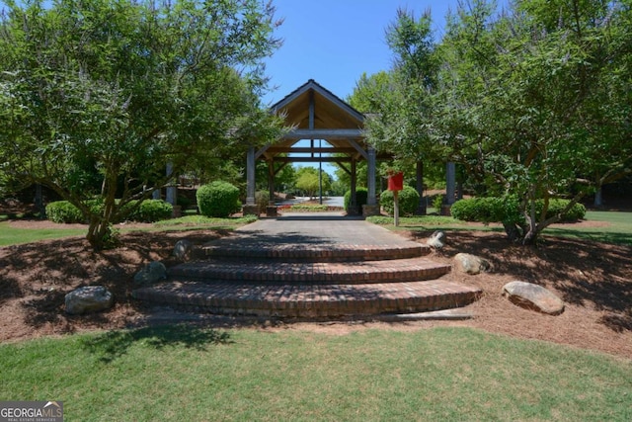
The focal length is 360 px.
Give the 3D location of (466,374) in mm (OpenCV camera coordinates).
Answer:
(1346, 1457, 3193)

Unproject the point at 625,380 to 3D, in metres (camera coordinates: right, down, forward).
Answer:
(2.74, 1.50, 3.16)

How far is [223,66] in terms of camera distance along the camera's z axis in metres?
7.20

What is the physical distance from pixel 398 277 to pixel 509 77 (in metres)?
3.59

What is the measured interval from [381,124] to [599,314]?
6.05m

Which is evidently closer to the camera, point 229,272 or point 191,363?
point 191,363

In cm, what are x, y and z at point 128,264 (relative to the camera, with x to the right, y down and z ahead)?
(-328, 94, 627)

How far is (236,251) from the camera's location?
6.86 m

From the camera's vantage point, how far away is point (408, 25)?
9.97 meters

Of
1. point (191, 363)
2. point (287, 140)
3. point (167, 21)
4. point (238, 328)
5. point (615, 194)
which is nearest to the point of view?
point (191, 363)

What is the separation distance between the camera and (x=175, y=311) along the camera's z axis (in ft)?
15.7

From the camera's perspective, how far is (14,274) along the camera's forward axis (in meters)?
5.70

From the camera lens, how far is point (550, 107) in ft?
18.6

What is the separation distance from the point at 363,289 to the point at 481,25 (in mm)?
5844

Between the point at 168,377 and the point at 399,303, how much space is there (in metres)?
2.89

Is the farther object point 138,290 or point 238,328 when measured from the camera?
point 138,290

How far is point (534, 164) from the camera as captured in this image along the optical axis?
5.64 m

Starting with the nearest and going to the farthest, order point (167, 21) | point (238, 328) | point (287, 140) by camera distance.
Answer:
point (238, 328)
point (167, 21)
point (287, 140)

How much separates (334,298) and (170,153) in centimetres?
431

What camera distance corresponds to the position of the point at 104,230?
6.88 meters

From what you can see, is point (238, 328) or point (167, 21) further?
point (167, 21)

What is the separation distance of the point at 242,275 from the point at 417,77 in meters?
6.85

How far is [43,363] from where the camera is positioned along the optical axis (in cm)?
333
